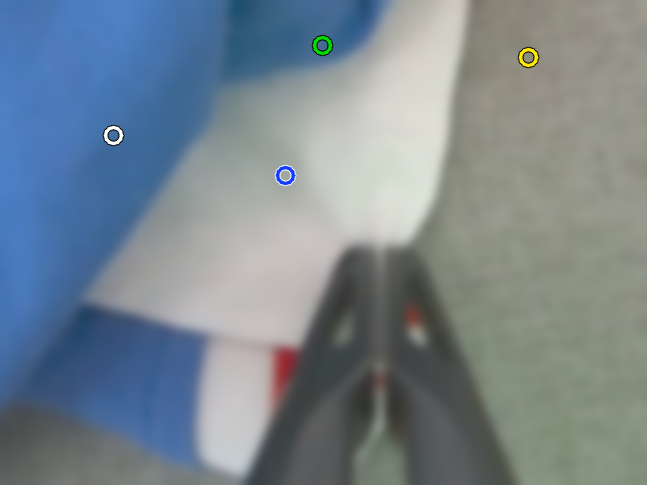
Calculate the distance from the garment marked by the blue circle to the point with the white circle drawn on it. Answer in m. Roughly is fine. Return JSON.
{"estimate_m": 0.03}

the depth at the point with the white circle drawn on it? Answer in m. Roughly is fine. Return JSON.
{"estimate_m": 0.07}

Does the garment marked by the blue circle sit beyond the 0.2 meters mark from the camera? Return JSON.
{"estimate": false}

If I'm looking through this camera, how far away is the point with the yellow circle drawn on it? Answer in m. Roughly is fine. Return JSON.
{"estimate_m": 0.11}

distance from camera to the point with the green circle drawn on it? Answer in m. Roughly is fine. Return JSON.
{"estimate_m": 0.09}

